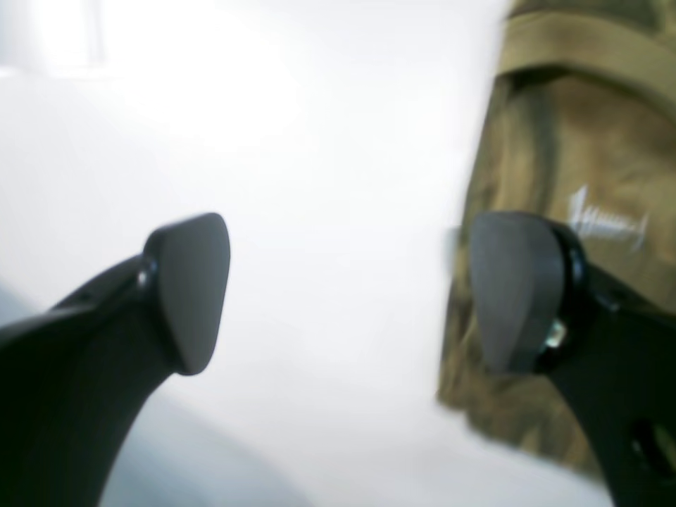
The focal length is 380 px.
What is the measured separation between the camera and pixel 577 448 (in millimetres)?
207

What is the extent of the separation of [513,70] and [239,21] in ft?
0.682

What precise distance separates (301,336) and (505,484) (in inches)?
7.10

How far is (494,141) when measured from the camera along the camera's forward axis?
0.661 ft

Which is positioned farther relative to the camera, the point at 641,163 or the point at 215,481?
the point at 215,481

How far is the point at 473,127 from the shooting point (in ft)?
0.687

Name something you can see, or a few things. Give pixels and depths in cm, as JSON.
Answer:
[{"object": "t-shirt", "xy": [660, 140], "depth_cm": 16.2}]

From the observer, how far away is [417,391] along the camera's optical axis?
265mm

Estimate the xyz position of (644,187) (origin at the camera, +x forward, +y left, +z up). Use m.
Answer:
(0.169, -0.142, 0.031)

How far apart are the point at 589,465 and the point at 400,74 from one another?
0.820 ft

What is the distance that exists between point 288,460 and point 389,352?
17.3 centimetres

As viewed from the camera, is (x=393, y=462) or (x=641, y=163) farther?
(x=393, y=462)

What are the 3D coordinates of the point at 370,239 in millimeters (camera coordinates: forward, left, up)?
(264, -23, 10)

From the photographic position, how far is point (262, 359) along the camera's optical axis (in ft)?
1.167

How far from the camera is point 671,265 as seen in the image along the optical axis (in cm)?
16.8

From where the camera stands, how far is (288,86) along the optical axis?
0.915ft

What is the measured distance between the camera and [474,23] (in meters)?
0.197

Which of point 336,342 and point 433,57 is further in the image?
point 336,342
